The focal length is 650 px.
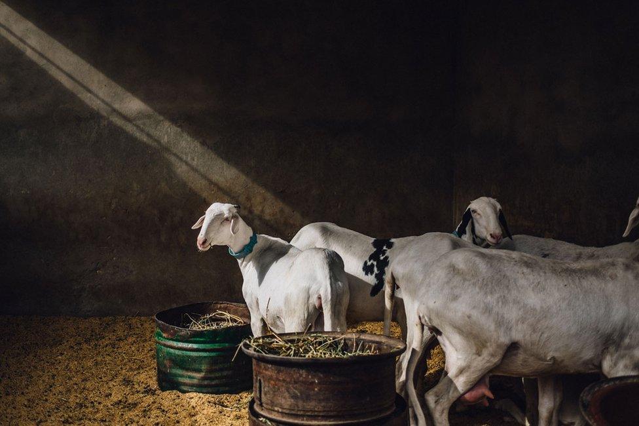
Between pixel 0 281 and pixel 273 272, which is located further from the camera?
pixel 0 281

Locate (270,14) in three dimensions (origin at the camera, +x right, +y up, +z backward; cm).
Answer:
(-67, 272, -892)

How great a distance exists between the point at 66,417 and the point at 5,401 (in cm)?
78

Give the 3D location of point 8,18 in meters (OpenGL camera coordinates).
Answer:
(-4.24, 2.64, -8.84)

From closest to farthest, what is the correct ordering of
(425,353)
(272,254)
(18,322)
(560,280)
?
(560,280) → (425,353) → (272,254) → (18,322)

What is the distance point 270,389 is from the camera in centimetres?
350

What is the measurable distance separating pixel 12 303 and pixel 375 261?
5.53 metres

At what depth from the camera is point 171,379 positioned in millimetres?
5488

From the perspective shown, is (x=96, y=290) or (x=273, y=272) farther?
(x=96, y=290)

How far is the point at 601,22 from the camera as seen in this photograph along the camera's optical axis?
627 cm

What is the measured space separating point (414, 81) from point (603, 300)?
5.90m

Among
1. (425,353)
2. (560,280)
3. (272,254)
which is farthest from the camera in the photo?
(272,254)

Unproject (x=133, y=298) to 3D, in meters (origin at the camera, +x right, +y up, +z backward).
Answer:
(-2.54, -1.16, -8.84)

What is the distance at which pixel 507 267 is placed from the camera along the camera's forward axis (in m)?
3.94

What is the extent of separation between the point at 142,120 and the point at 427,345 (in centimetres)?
582

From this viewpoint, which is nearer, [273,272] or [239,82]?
[273,272]

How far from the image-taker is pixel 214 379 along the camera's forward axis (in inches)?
213

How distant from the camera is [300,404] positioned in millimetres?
3404

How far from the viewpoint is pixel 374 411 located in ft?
11.4

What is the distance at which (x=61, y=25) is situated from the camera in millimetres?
8852

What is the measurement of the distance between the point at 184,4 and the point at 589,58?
17.4ft

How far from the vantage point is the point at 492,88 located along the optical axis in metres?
8.28

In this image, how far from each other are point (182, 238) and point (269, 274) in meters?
3.84
